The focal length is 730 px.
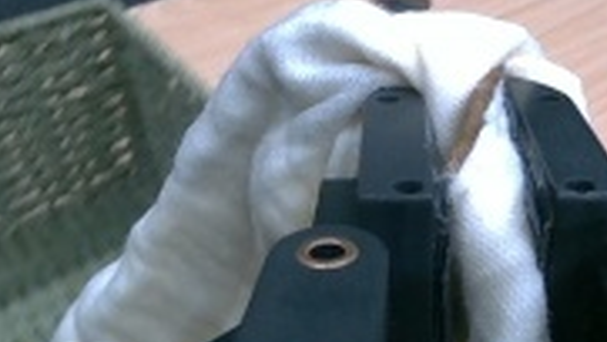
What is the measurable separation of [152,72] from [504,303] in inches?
10.24

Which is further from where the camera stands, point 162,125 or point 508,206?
point 162,125

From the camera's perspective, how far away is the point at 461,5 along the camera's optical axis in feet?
1.891

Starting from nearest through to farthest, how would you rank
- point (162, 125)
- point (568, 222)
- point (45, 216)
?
point (568, 222) < point (162, 125) < point (45, 216)

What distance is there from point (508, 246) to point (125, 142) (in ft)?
1.068

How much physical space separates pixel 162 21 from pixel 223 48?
0.164 ft

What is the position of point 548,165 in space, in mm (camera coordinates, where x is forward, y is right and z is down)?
(84, 29, -1)

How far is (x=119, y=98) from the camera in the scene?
0.368m

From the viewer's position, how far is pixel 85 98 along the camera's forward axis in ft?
1.174

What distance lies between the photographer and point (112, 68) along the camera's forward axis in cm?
35.5

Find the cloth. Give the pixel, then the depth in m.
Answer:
[286, 169], 0.121 m

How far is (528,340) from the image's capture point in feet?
0.270

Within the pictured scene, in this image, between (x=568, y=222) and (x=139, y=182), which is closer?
(x=568, y=222)

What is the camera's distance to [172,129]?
0.335 meters

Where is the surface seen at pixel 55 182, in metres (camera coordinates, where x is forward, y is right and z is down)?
(0.380, -0.120, 0.005)

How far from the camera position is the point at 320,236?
78mm

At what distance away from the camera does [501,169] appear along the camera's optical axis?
0.093 m
